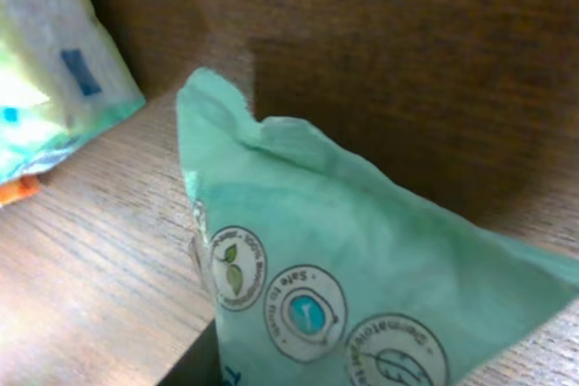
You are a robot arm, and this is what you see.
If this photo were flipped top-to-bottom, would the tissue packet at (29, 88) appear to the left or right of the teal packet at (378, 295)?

left

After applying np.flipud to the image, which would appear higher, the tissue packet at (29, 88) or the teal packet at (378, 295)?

the teal packet

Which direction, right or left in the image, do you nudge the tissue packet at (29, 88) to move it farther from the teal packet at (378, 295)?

left

